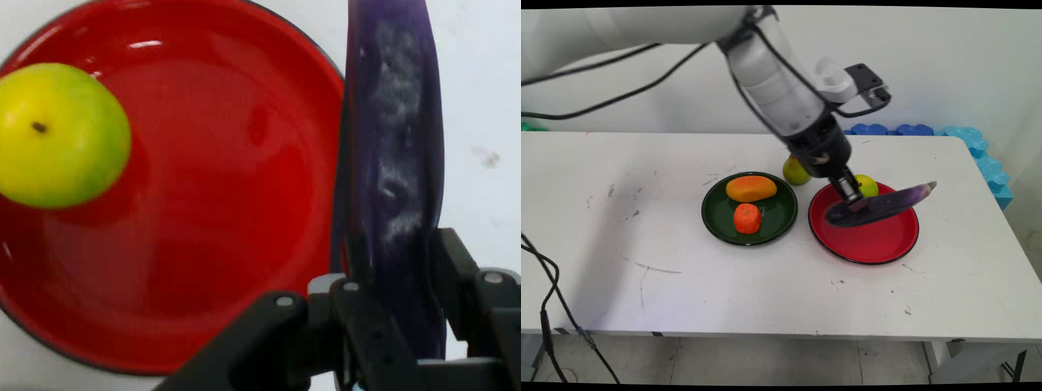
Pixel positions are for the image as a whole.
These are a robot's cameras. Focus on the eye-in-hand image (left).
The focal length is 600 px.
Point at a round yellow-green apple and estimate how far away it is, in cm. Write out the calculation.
Pixel: (55, 136)
Edges: (58, 63), (58, 207)
Apparent size = 207 - 63 = 144 px
Actual size ≈ 8.1 cm
Depth = focal length · actual size / apparent size = 600 · 8.1 / 144 = 33.8 cm
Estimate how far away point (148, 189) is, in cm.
39.0
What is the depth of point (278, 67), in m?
0.406
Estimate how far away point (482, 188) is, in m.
0.419
